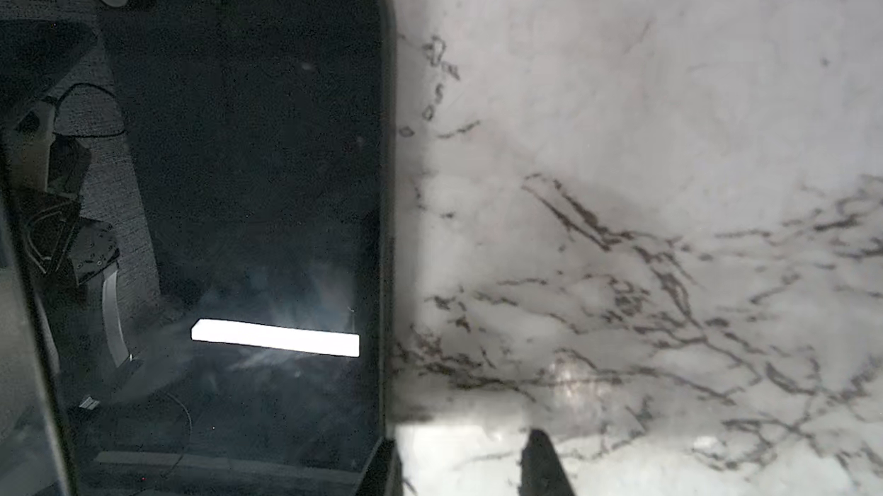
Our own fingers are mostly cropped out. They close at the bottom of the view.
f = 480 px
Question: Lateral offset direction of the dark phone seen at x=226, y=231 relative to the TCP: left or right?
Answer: Left

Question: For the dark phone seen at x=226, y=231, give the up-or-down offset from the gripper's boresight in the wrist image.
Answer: Up: 4.3 cm

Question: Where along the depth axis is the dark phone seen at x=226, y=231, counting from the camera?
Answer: Approx. 8.8 cm

